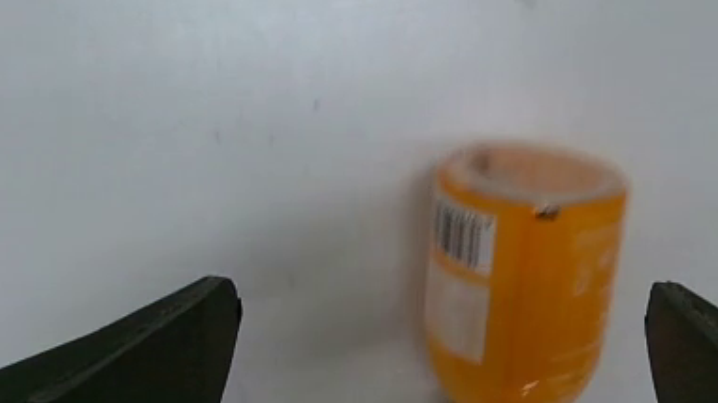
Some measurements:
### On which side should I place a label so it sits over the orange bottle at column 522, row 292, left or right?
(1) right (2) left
(1)

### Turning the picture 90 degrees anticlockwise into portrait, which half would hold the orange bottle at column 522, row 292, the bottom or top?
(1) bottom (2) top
(2)

